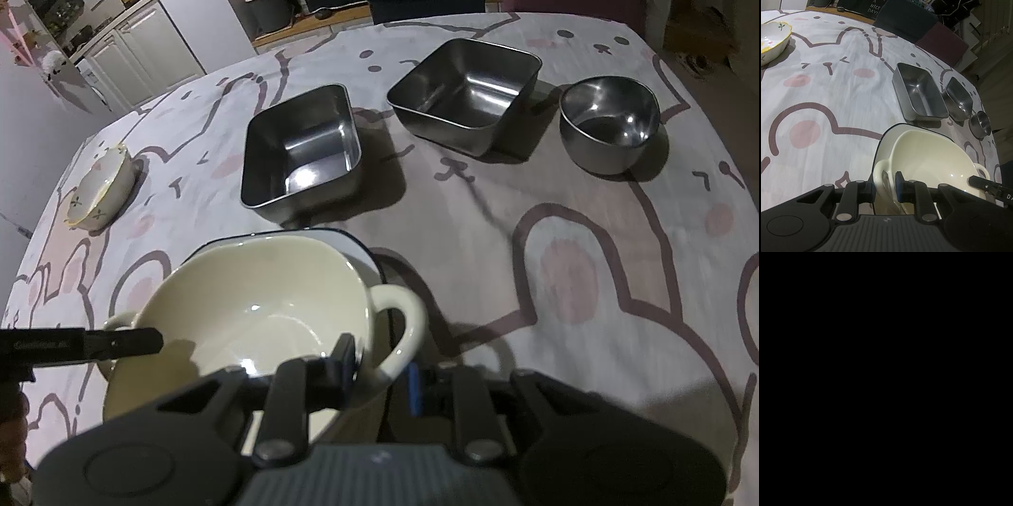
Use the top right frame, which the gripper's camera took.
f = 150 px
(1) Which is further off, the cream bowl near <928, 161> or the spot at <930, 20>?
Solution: spot at <930, 20>
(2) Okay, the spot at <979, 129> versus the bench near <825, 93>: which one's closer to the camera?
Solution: bench near <825, 93>
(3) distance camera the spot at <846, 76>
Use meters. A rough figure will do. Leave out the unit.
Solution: 0.27
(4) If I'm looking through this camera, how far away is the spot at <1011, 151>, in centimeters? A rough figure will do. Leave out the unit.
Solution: 164
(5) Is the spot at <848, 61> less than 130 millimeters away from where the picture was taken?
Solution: No.
